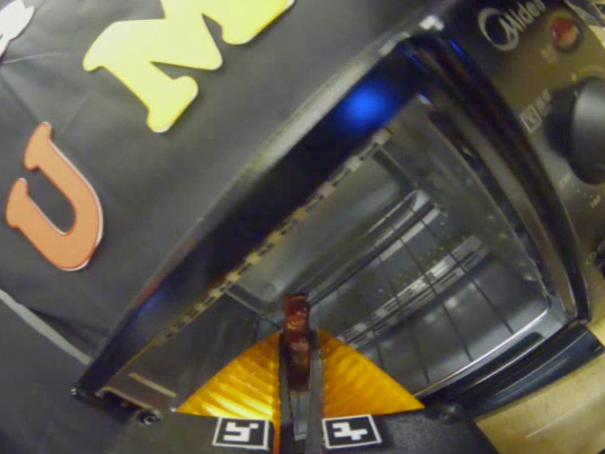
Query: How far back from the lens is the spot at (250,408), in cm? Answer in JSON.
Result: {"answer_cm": 8}
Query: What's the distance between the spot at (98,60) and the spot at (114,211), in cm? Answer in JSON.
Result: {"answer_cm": 35}
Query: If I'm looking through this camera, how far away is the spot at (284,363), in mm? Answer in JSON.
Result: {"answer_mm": 111}
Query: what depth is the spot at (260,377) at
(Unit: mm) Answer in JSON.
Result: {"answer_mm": 97}
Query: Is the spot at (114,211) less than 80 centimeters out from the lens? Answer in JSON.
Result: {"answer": true}
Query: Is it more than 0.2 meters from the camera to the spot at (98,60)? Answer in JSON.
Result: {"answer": true}
